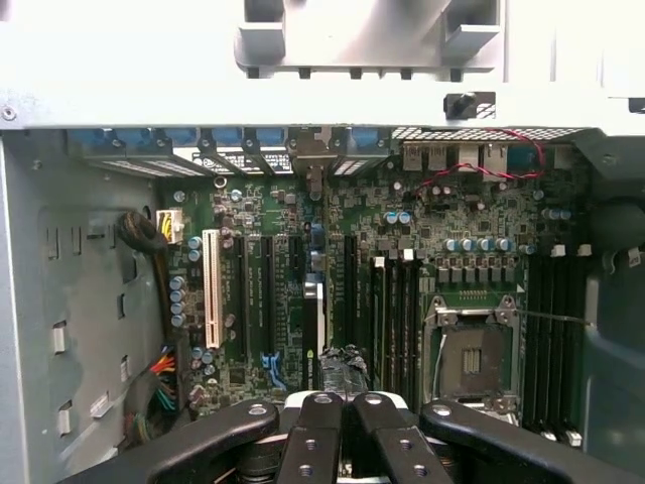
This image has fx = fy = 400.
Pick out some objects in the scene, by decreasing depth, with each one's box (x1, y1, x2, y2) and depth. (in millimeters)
black memory slot: [522, 256, 543, 431]; 313 mm
black memory slot: [536, 257, 556, 426]; 308 mm
black memory slot: [560, 257, 587, 428]; 306 mm
black memory slot: [382, 260, 396, 391]; 305 mm
black memory slot: [548, 257, 570, 435]; 304 mm
black memory slot: [407, 262, 420, 412]; 303 mm
black memory slot: [397, 260, 412, 405]; 302 mm
black memory slot: [368, 259, 384, 384]; 300 mm
green computer motherboard: [161, 148, 588, 415]; 300 mm
blue capacitor: [443, 239, 458, 252]; 295 mm
black memory slot: [288, 236, 305, 281]; 295 mm
black memory slot: [260, 236, 276, 354]; 294 mm
black memory slot: [343, 236, 360, 346]; 294 mm
blue capacitor: [398, 212, 411, 225]; 292 mm
black memory slot: [233, 237, 248, 359]; 291 mm
blue capacitor: [384, 212, 398, 225]; 291 mm
white expansion slot: [203, 230, 223, 348]; 282 mm
black cable bundle: [116, 211, 171, 341]; 230 mm

